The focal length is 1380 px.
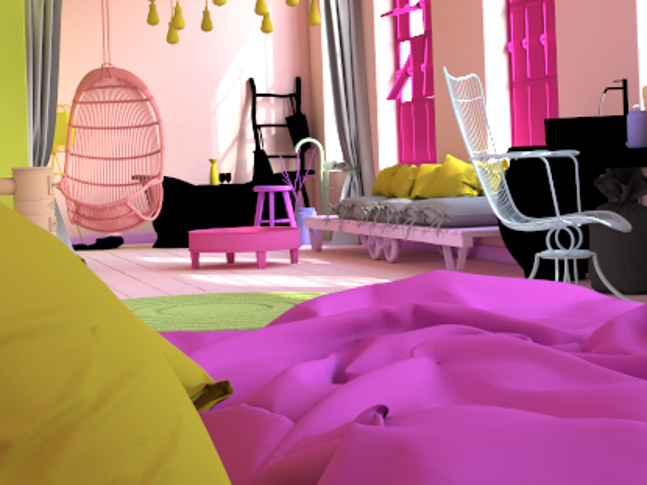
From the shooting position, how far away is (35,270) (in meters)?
1.54

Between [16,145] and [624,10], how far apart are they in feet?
16.8

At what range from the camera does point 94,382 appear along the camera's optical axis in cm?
150

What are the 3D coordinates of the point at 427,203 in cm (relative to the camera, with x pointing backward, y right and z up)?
(-978, 73, 28)

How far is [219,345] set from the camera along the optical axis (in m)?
2.64

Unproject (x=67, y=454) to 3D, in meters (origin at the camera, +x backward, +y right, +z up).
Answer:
(-1.44, -0.27, -0.22)

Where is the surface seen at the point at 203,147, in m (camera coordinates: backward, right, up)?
(-14.86, -1.30, 1.03)

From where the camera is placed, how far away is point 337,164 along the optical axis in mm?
14227

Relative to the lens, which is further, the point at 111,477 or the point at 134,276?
the point at 134,276

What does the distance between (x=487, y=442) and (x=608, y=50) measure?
283 inches

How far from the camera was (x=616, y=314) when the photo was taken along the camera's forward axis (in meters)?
3.38

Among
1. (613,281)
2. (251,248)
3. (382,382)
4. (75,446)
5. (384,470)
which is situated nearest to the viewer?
(75,446)

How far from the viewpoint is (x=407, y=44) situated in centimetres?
1310

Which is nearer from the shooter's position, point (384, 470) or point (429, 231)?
point (384, 470)

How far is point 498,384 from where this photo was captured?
2.34 meters

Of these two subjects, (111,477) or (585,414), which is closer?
(111,477)

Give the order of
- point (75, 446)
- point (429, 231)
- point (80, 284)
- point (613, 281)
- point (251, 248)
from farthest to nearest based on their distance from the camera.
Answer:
point (251, 248), point (429, 231), point (613, 281), point (80, 284), point (75, 446)

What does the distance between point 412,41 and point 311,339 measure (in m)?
10.1

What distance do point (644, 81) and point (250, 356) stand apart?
6146mm

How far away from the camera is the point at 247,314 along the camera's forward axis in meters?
6.74

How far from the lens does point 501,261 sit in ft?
34.1

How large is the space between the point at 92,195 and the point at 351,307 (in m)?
11.7

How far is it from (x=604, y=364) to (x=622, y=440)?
67 centimetres
